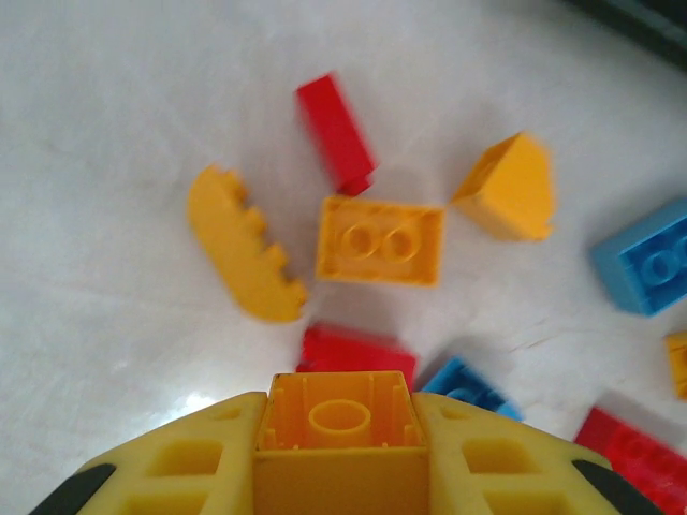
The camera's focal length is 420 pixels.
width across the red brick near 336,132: 1.7 cm.
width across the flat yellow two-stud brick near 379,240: 3.0 cm.
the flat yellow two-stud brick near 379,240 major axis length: 4.9 cm.
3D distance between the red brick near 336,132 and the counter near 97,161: 10.2 cm.
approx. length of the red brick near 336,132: 4.3 cm.
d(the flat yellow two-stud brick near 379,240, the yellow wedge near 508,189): 5.2 cm.
